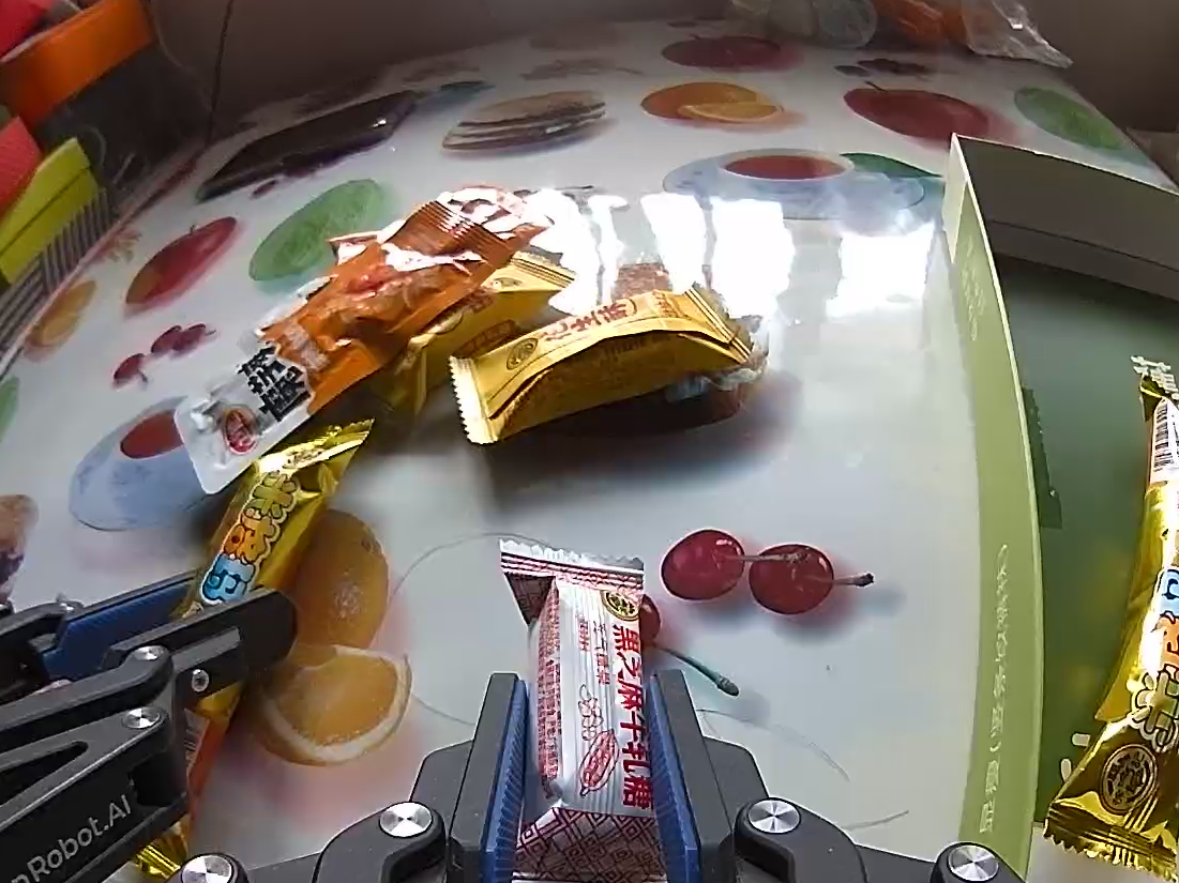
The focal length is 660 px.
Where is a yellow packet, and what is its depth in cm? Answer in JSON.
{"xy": [649, 340], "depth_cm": 16.9}
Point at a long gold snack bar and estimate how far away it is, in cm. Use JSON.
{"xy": [281, 495], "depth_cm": 16.1}
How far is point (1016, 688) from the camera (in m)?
0.10
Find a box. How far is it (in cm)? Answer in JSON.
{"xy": [1077, 273], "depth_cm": 17.7}
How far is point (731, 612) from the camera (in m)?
0.14
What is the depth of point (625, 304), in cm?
18.0
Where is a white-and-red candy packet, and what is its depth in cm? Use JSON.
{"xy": [590, 828], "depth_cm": 9.6}
